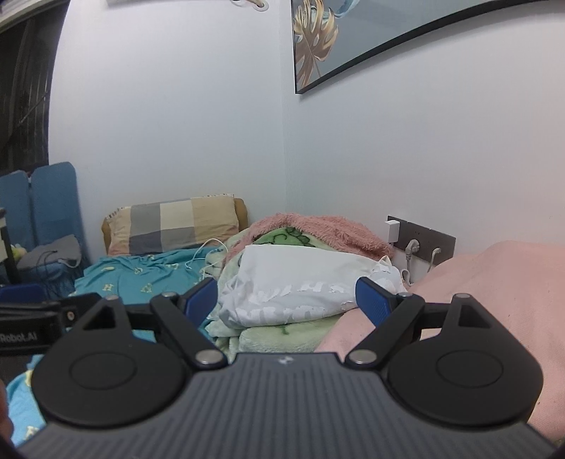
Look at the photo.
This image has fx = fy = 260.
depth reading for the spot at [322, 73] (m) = 0.99
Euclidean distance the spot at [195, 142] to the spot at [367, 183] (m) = 1.07
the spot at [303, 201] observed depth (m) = 1.41
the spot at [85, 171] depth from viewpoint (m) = 1.26
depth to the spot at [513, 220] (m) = 0.38
